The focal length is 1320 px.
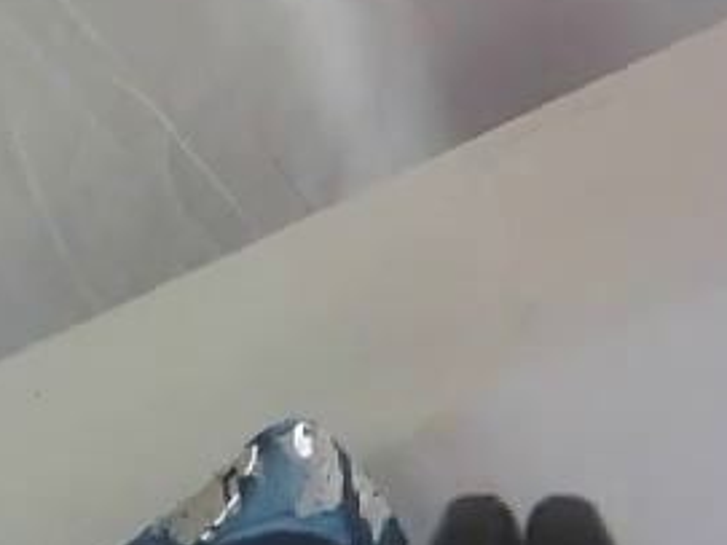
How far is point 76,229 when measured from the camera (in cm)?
102.6

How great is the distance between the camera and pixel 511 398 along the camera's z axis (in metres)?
0.532

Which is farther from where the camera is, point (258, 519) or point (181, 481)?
point (181, 481)

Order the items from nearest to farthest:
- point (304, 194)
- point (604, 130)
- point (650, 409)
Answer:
point (650, 409), point (604, 130), point (304, 194)

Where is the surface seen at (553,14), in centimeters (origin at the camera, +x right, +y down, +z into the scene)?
(12.0, -16.2, 82.2)

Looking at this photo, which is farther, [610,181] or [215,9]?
[215,9]

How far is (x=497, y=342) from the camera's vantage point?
57.5cm

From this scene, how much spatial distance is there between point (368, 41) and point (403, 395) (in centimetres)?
34.7

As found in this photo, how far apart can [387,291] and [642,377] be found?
8.72 inches

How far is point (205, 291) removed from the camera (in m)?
0.846

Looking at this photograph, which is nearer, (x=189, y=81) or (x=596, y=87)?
(x=596, y=87)

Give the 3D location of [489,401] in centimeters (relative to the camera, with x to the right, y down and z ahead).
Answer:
(5.2, 5.3, 54.0)

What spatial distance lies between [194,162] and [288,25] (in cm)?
14.0

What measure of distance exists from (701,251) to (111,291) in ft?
2.021

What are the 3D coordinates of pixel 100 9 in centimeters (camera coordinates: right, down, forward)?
(-17.6, -17.7, 91.3)

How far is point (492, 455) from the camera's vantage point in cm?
50.6

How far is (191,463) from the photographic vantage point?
65.9 cm

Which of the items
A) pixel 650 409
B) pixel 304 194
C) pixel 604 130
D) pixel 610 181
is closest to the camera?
pixel 650 409

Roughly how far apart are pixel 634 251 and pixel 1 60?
550 mm

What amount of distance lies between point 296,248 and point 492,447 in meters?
0.330

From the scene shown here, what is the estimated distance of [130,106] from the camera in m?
0.951

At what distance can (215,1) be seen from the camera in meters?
0.888

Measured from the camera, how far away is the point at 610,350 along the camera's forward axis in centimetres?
51.7
